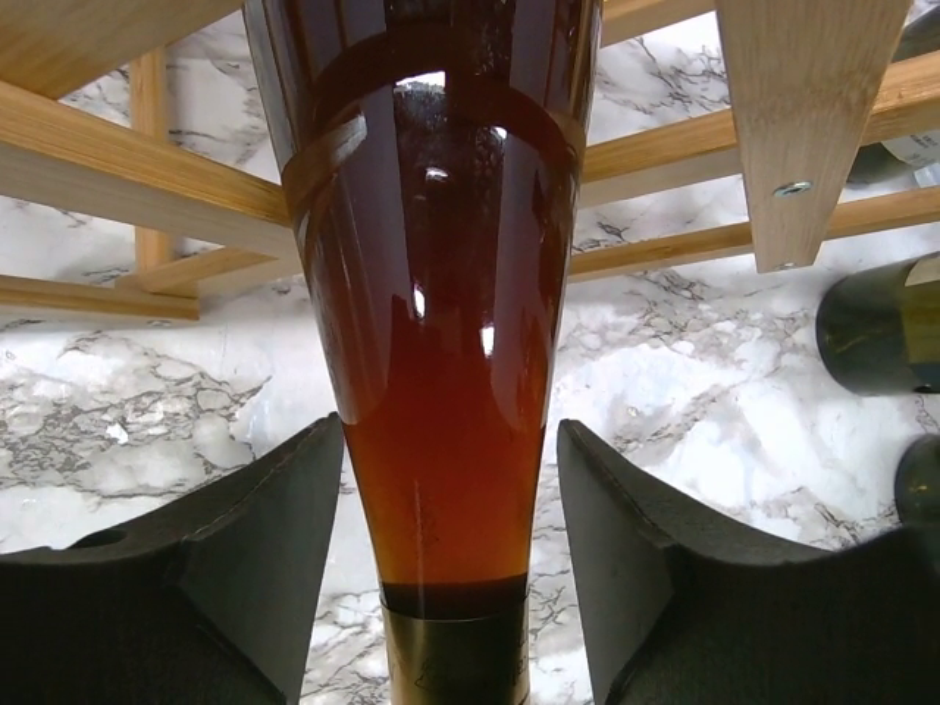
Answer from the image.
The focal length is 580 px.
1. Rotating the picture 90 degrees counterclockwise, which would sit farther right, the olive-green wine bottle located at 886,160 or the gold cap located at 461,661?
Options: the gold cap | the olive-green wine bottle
the gold cap
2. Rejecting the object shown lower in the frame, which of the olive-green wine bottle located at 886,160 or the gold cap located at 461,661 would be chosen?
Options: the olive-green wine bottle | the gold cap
the olive-green wine bottle
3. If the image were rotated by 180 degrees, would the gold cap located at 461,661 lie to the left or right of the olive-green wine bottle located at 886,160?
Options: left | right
right
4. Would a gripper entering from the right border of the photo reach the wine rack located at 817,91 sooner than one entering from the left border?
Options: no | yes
yes
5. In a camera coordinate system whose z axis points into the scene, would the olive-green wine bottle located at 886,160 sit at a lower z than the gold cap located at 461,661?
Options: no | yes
no
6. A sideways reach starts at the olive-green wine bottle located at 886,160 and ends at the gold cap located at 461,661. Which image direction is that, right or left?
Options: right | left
left
